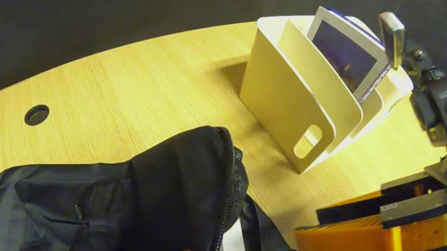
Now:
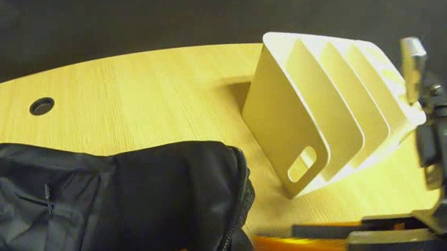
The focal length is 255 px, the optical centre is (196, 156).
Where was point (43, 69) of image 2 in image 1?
[29, 76]
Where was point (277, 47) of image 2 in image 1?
[271, 31]
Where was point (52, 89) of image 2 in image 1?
[43, 95]
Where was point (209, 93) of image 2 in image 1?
[203, 79]
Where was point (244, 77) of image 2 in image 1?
[234, 58]
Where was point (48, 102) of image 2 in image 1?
[42, 110]
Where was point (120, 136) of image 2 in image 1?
[125, 134]
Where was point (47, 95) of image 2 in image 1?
[39, 102]
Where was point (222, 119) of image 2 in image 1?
[221, 103]
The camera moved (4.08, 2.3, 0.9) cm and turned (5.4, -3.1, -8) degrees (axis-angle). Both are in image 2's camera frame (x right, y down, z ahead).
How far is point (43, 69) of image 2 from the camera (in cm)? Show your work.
Match in image 1: (29, 76)
Lens distortion: too large to triangulate
Depth by eye ≈ 53.8 cm
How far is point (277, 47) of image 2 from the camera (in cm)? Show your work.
Match in image 1: (271, 31)
Lens distortion: too large to triangulate
Depth by eye ≈ 40.2 cm
